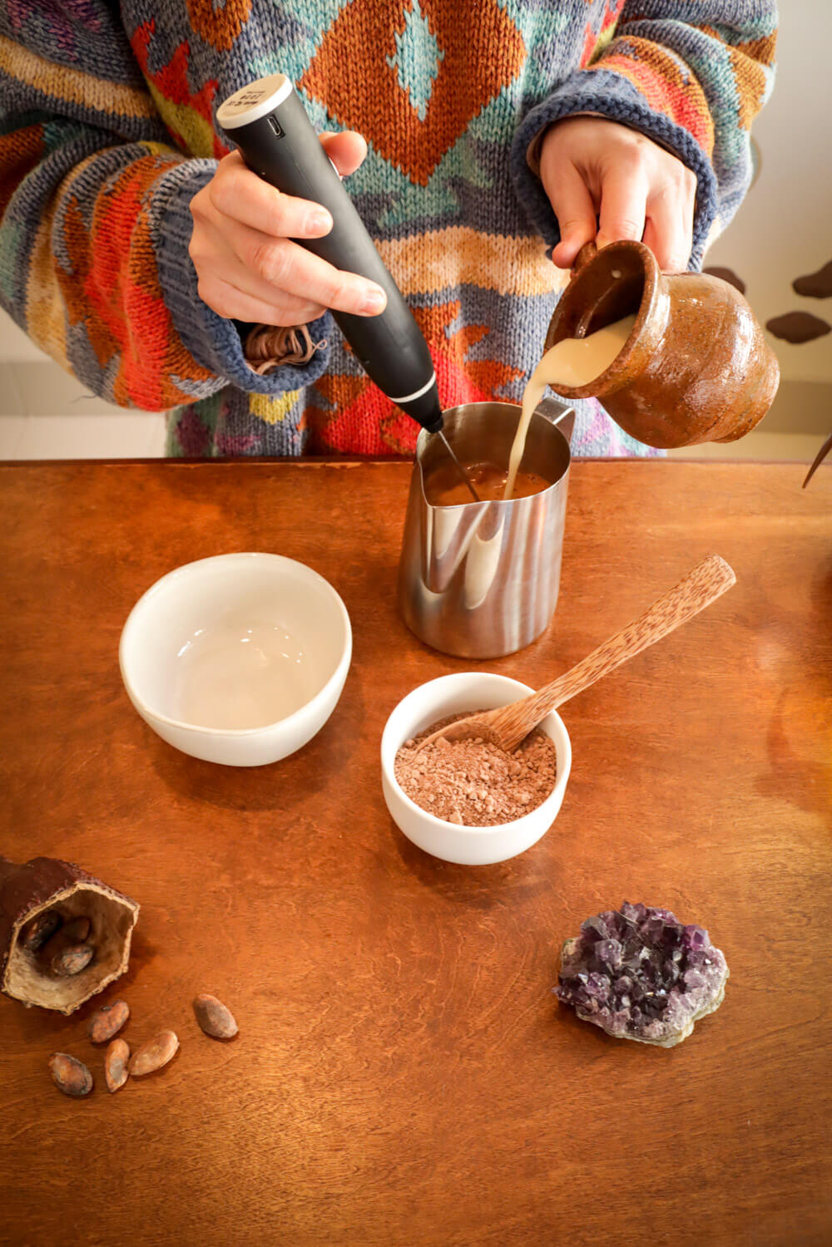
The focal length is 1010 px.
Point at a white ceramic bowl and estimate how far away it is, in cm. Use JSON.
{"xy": [236, 656], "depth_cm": 50.9}
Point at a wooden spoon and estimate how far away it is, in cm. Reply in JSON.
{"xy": [596, 661], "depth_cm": 45.6}
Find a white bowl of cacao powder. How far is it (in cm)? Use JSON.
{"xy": [502, 800], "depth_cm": 43.2}
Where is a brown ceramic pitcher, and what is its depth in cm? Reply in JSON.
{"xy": [669, 349], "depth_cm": 39.1}
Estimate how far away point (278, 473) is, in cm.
61.2
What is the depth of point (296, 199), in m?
0.401
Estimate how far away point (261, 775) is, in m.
0.470
